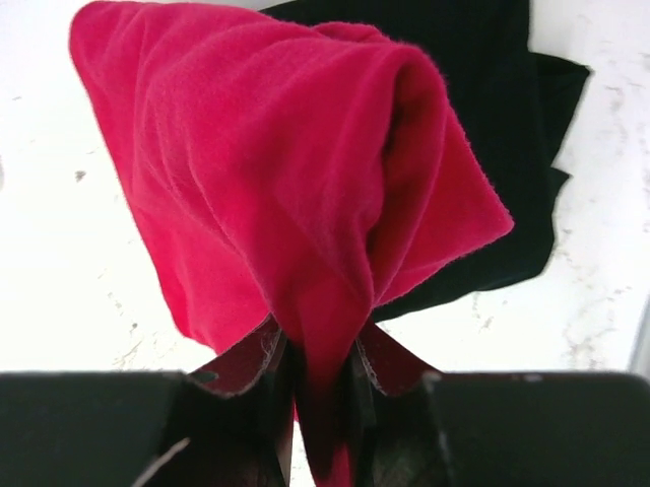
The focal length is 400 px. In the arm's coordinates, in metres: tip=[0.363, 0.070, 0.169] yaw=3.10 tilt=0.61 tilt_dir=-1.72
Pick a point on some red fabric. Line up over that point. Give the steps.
Red fabric: at (303, 180)
Spot straight below the gripper: (317, 299)
Offset right in the picture ≈ -0.007 m
Offset up in the picture ≈ 0.049 m
Picture right, in the arm's axes = (cos(yaw), sin(yaw)) = (cos(3.10), sin(3.10)) = (-0.999, 0.042)
Picture up, in the arm's axes = (-sin(yaw), cos(yaw)) = (-0.042, -0.999)
Move = offset right × picture right + offset up × picture up = -0.007 × (-0.999, 0.042) + 0.049 × (-0.042, -0.999) = (0.005, -0.049) m
Target = tip + move = (0.363, 0.070) + (0.005, -0.049) = (0.368, 0.021) m
Distance to move = √(0.005² + (-0.049)²) = 0.049 m
Lined up before the move (within 0.02 m)? 0.049 ≥ 0.02, so no
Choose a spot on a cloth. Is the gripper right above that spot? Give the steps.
Cloth: at (513, 95)
Spot straight below the gripper: (317, 299)
Offset right in the picture ≈ 0.143 m
Offset up in the picture ≈ 0.087 m
Picture right, in the arm's axes = (cos(yaw), sin(yaw)) = (cos(3.10), sin(3.10)) = (-0.999, 0.042)
Picture up, in the arm's axes = (-sin(yaw), cos(yaw)) = (-0.042, -0.999)
Move = offset right × picture right + offset up × picture up = 0.143 × (-0.999, 0.042) + 0.087 × (-0.042, -0.999) = (-0.147, -0.081) m
Target = tip + move = (0.363, 0.070) + (-0.147, -0.081) = (0.216, -0.011) m
Distance to move = √((-0.147)² + (-0.081)²) = 0.168 m
Lined up (within 0.02 m)? 0.168 ≥ 0.02, so no
